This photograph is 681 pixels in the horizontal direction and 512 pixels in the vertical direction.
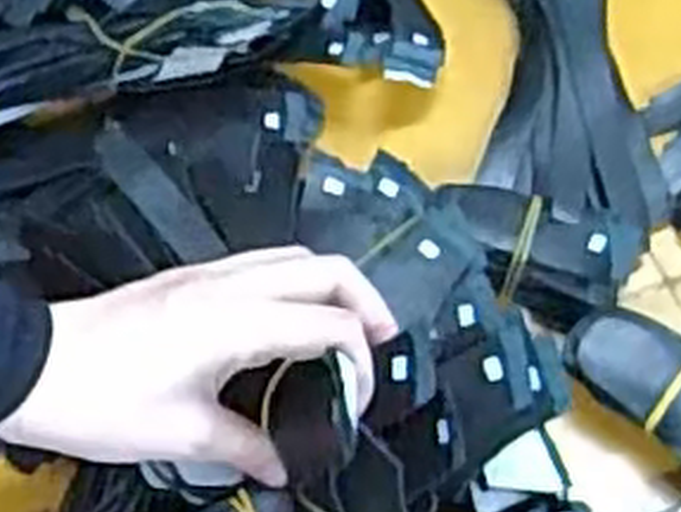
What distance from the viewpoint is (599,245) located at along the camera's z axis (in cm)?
55.4

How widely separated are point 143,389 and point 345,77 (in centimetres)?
22.9

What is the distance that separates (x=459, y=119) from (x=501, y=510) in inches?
7.50

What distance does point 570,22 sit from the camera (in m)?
0.627

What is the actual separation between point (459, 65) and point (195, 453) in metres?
0.244

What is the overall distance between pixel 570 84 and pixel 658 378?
0.153m

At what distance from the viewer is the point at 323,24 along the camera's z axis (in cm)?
62.2

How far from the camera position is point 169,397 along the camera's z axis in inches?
17.84

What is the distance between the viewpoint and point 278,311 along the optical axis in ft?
1.509

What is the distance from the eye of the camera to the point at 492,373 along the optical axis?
0.482 m

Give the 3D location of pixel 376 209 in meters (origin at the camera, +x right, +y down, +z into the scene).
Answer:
(0.015, -0.019, 0.556)

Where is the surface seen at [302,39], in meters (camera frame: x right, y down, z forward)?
(-0.017, -0.096, 0.611)

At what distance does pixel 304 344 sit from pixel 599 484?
0.546 feet

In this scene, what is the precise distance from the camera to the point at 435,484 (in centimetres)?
47.0

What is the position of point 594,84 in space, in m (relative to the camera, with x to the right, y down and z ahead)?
(0.116, -0.078, 0.624)

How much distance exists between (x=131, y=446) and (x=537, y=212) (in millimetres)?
203

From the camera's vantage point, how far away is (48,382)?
45.0cm

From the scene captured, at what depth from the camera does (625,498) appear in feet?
1.803
